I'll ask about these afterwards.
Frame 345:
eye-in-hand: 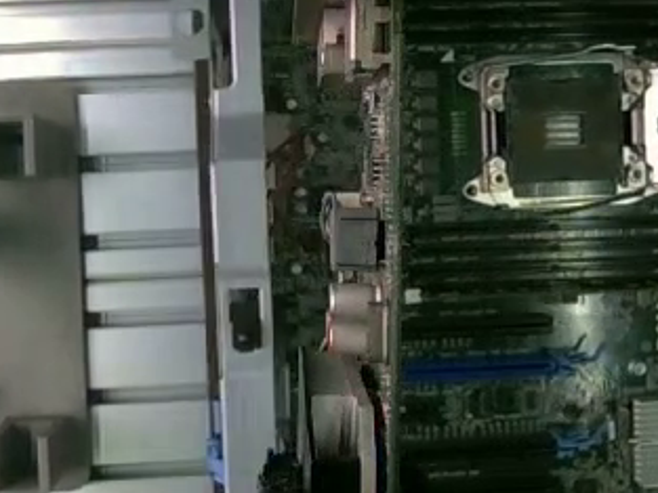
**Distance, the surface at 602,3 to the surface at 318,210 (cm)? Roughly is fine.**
17 centimetres.

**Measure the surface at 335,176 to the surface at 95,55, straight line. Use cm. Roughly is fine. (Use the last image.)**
14 centimetres.

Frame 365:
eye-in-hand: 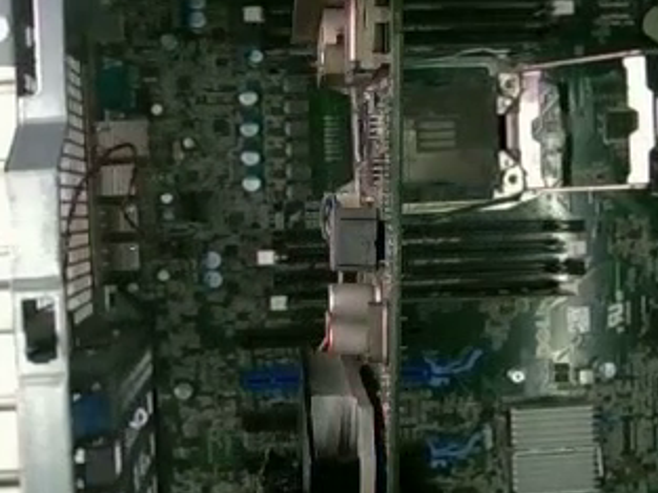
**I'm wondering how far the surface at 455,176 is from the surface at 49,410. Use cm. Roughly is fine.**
23 centimetres.

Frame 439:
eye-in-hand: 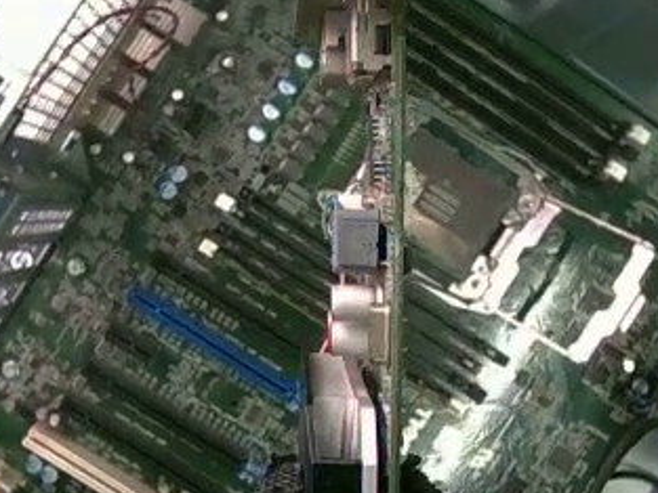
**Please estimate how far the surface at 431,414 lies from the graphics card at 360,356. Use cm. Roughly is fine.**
27 centimetres.

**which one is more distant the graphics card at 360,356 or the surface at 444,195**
The surface at 444,195.

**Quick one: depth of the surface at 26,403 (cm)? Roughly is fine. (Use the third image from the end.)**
42 centimetres.

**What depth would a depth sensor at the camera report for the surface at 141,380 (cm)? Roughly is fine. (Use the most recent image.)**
40 centimetres.

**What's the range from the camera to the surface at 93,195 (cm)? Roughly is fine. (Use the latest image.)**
39 centimetres.

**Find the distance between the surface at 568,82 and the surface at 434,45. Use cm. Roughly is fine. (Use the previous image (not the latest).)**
7 centimetres.

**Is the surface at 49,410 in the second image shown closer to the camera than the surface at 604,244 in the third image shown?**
Yes.

